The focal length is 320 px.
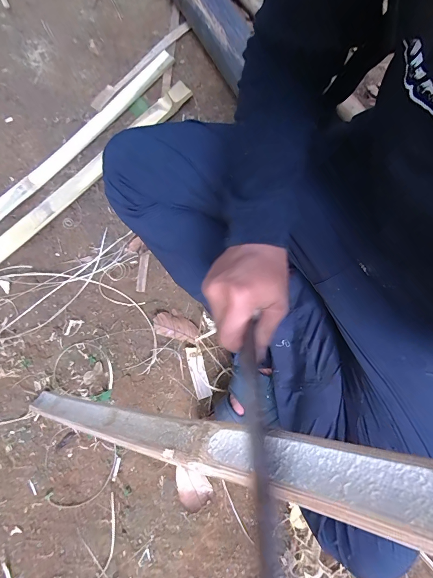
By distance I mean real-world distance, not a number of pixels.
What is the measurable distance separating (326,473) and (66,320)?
1.890 ft

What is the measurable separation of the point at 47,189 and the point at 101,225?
0.501 feet

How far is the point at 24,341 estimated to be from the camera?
0.625m

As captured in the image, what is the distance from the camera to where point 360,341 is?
41.6 centimetres

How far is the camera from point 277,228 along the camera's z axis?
31.3cm

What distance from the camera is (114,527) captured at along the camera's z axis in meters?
0.577

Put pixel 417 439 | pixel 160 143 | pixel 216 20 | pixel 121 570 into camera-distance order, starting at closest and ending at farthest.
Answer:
pixel 417 439 < pixel 160 143 < pixel 121 570 < pixel 216 20

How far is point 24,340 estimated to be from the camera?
0.624 m

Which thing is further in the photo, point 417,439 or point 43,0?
point 43,0

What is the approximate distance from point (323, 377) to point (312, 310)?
0.100 metres

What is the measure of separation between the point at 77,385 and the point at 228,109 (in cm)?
66.2

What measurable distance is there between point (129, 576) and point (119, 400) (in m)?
0.304

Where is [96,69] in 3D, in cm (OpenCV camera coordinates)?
(-28.0, -51.1, 74.4)

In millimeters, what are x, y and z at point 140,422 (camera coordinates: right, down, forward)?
(-80, 141, 335)

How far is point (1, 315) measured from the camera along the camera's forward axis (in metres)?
0.629

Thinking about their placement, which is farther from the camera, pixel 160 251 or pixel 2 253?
pixel 2 253

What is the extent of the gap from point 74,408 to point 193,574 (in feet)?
1.288

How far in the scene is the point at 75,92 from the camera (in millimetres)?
742

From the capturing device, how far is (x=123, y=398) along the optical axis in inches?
24.13

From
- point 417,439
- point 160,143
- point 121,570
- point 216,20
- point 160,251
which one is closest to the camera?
point 417,439

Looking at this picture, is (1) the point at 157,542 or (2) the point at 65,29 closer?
(1) the point at 157,542

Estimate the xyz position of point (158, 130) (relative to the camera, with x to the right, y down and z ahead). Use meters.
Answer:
(-0.086, -0.236, 0.474)

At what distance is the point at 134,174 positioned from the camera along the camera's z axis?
46.2 cm
